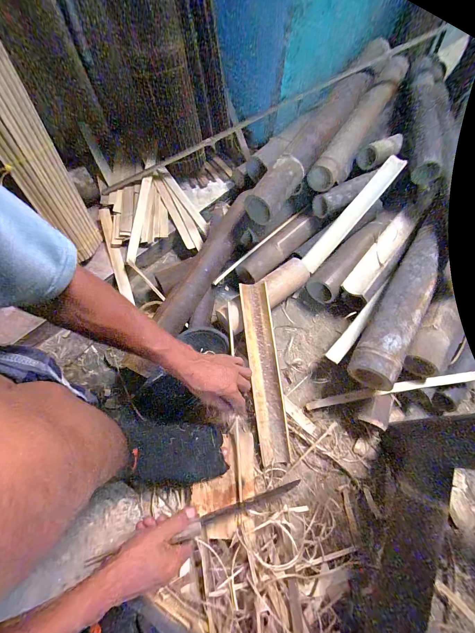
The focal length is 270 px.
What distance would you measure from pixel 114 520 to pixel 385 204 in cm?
90.8

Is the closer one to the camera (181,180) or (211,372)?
(211,372)

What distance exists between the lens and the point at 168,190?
68.1cm

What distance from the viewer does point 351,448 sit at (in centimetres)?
53.8

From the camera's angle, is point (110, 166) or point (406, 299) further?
point (110, 166)

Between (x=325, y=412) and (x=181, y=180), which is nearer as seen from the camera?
(x=325, y=412)

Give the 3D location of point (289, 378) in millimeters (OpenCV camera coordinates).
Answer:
(116, 139, 598)

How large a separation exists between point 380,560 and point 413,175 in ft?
2.609

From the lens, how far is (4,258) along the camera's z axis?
0.731 feet

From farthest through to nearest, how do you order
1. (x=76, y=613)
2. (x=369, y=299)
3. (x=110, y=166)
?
(x=110, y=166), (x=369, y=299), (x=76, y=613)

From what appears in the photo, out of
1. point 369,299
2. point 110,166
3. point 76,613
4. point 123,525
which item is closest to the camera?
point 76,613

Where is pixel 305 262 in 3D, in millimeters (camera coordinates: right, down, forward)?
(163, -129, 641)

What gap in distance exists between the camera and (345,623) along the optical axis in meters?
0.425

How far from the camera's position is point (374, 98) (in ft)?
2.303

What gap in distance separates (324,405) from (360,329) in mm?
175

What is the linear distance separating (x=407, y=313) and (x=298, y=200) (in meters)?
0.371

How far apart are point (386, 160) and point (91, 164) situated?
29.02 inches

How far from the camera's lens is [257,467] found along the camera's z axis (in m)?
0.518

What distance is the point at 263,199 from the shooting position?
1.749ft

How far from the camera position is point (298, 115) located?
0.710 meters

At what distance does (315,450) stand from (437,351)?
297 mm

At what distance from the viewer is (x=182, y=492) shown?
501 millimetres

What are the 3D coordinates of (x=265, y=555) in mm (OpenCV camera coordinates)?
(46, 397, 445)
